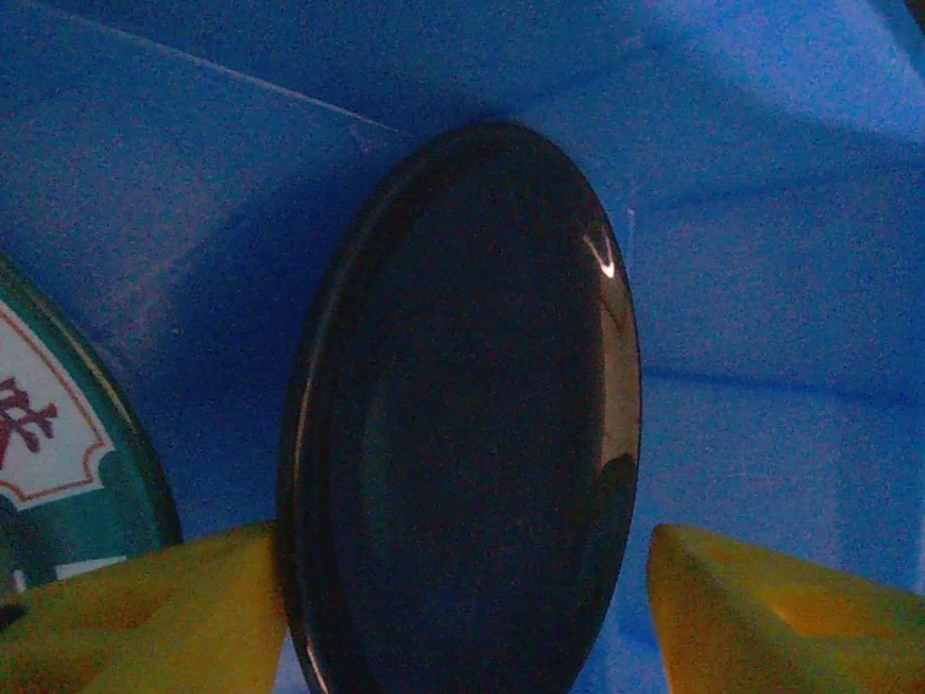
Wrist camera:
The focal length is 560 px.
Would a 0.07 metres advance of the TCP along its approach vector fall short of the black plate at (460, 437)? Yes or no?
No.
